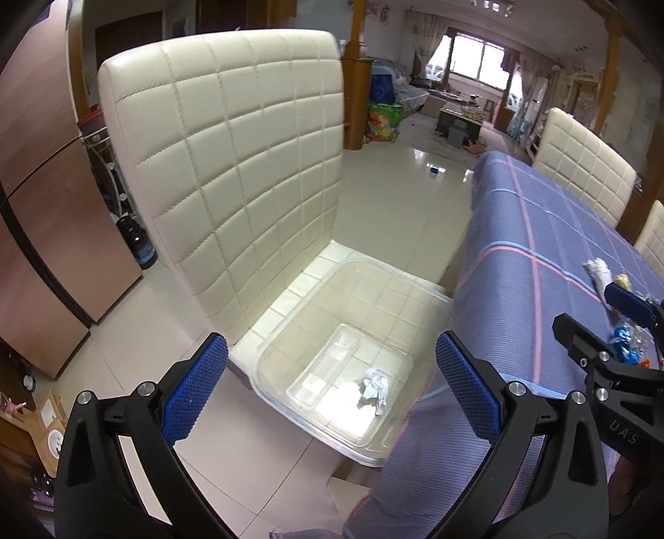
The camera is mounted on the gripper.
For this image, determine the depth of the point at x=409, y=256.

Somewhere near 1.313 meters.

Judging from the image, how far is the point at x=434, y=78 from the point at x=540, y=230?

Close to 6.086 meters.

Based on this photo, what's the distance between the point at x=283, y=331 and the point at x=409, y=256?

Best guess: 1.107 meters.

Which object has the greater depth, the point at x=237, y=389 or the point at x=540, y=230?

The point at x=237, y=389 is the farther one.

